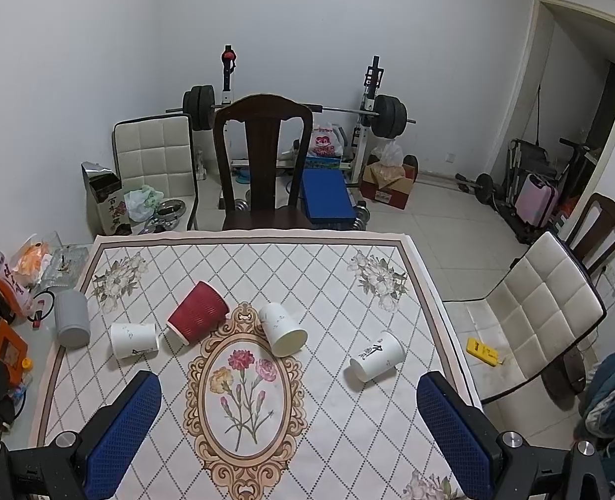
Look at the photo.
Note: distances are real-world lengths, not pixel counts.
Please determine how far apart the spot at pixel (266, 366) and the spot at pixel (223, 263) are. Spell it out.
twenty-nine centimetres
Depth to the spot at pixel (266, 366), please. Spell it out.
fifty-four centimetres
Estimate how far from the lens the spot at pixel (223, 263) is. Spell it out.
seventy-two centimetres
Distance of the spot at pixel (451, 374) from the lens? Spell it out.
fifty-six centimetres
I want to know how far the spot at pixel (293, 138) is from the camera. Spell it out.
two hundred thirty centimetres
i need the depth for the spot at pixel (327, 286)
Spell it out.
seventy centimetres
